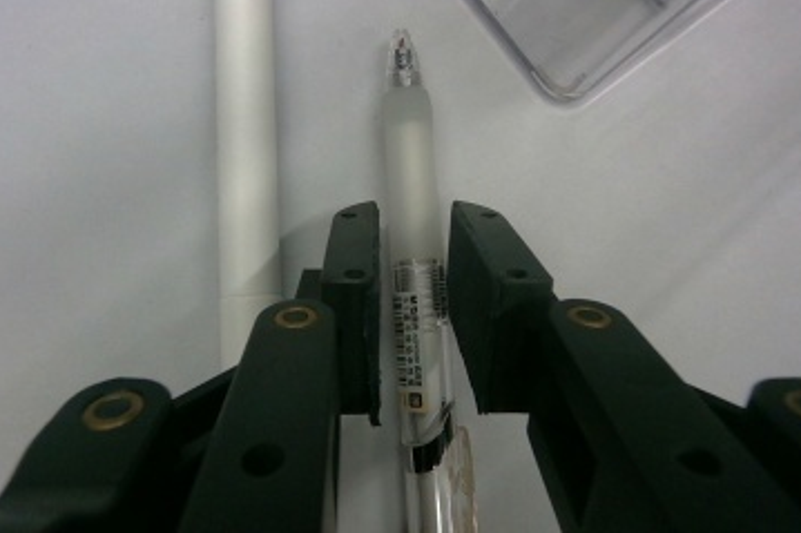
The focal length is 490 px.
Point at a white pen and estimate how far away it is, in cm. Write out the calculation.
Position in the image: (244, 141)
Edge pixels: (216, 182), (276, 181)
Size in the image = √((276 - 216)² + (182 - 181)²) = 60 px
Physical size ≈ 1.3 cm
Depth = focal length · physical size / size in the image = 490 · 1.3 / 60 = 10.6 cm
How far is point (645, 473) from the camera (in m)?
0.047
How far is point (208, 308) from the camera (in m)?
0.106
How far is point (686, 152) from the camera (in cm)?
12.5
